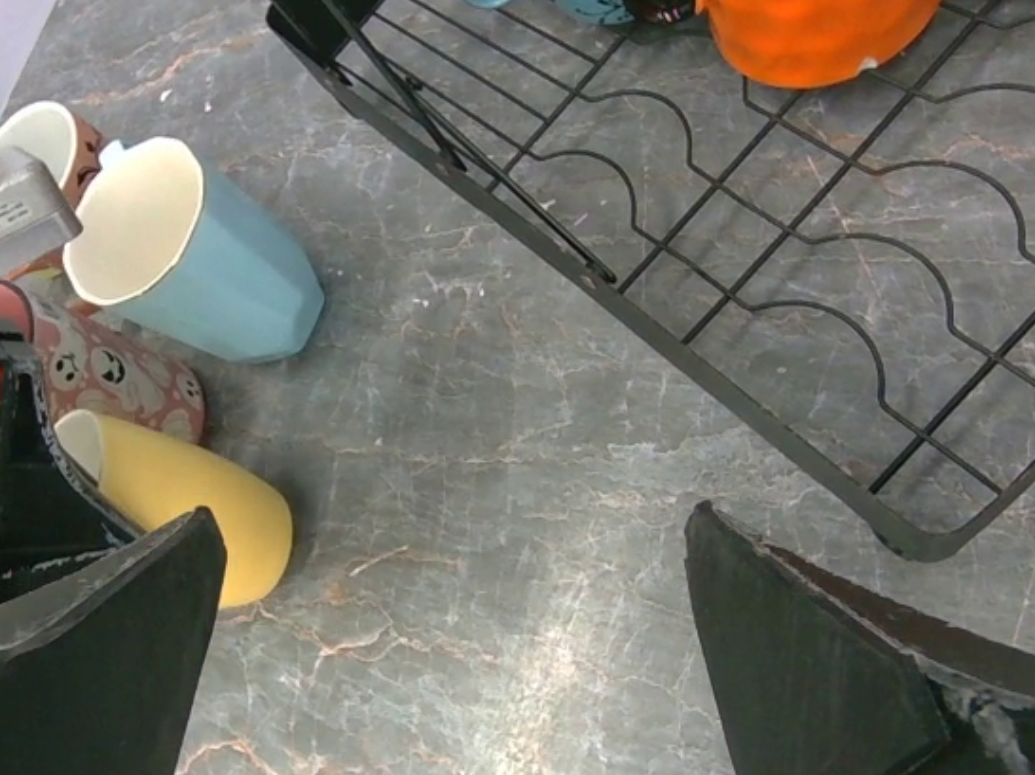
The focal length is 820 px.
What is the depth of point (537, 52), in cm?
41.3
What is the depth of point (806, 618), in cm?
9.8
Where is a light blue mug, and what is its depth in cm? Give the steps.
Position in the image: (199, 243)
Edges: (85, 197), (321, 311)
Size in pixels = sqrt((321 - 85)^2 + (311 - 197)^2) = 262 px
Physical size: about 12.2 cm
Distance = focal length * physical size / size in pixels = 820 * 12.2 / 262 = 38.2 cm
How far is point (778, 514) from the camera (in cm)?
32.0
